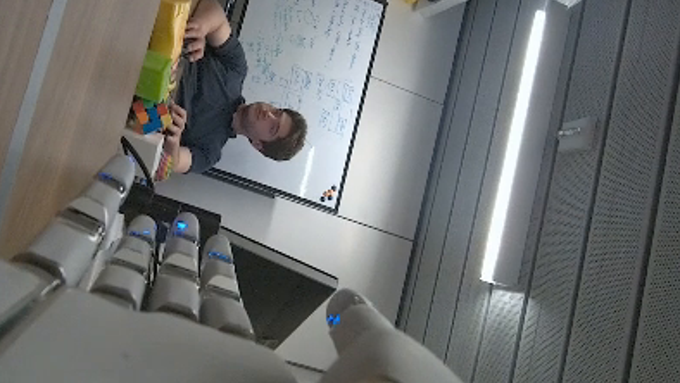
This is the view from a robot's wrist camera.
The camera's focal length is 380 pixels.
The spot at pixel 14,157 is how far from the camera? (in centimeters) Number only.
20.1

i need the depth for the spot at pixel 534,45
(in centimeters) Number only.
202.7

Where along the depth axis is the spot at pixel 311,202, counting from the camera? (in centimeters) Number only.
204.6

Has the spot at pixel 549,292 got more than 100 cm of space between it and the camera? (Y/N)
Y

